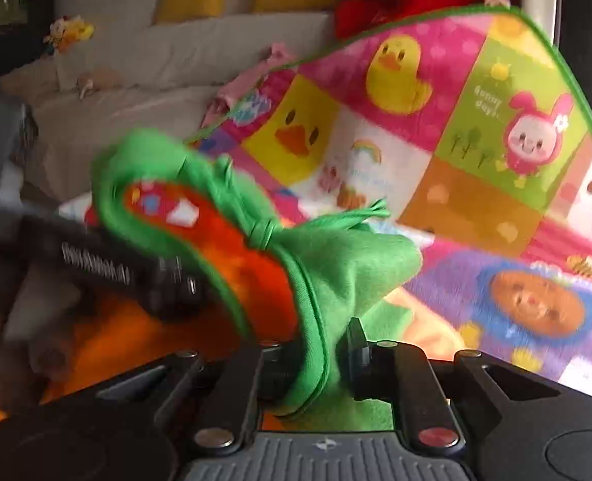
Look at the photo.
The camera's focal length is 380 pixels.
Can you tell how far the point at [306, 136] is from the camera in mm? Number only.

707

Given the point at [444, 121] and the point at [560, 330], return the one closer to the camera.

point at [560, 330]

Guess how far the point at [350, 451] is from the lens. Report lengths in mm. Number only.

53

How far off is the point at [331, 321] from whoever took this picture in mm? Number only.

113

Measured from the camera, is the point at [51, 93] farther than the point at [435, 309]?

Yes.

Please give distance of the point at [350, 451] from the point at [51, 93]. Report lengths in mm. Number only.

2315

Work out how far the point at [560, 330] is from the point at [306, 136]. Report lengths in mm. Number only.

578

